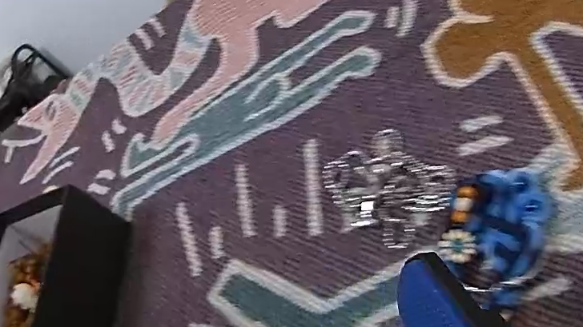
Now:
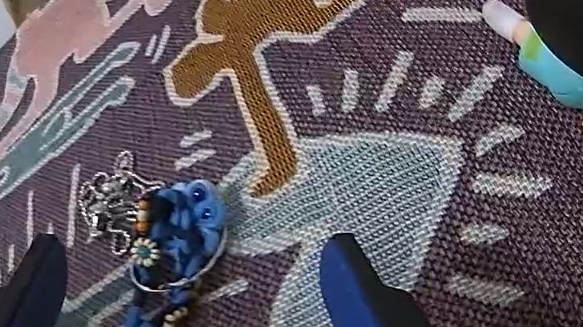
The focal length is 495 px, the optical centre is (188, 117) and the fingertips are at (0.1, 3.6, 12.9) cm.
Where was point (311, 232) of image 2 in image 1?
out of view
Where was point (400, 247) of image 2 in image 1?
out of view
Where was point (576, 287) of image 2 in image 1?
out of view
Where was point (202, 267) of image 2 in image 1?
[531, 264]
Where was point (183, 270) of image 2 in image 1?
[509, 267]
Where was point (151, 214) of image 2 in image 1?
[474, 203]
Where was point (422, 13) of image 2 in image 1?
out of view
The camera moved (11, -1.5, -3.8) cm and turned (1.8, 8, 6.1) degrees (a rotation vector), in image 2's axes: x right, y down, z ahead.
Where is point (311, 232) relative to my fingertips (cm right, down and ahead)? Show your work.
Match in image 1: out of view, so can't triangulate
Depth ≈ 19.3 cm
Right of the camera ≈ 5.0 cm
Down from the camera ≈ 4.7 cm
From the fingertips = (right, down, depth) − fingertips = (5.0, 4.7, 19.3) − (0.1, 3.6, 12.9) = (4.9, 1.1, 6.4) cm
Would the fingertips close on that exact spot? no
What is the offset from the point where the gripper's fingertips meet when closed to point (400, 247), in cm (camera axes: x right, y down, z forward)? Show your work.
Match in image 1: out of view, so can't triangulate
Depth ≈ 16.4 cm
Right of the camera ≈ 7.7 cm
Down from the camera ≈ 4.7 cm
From the fingertips = (right, down, depth) − fingertips = (7.7, 4.7, 16.4) − (0.1, 3.6, 12.9) = (7.6, 1.1, 3.5) cm
Would the fingertips close on that exact spot? no
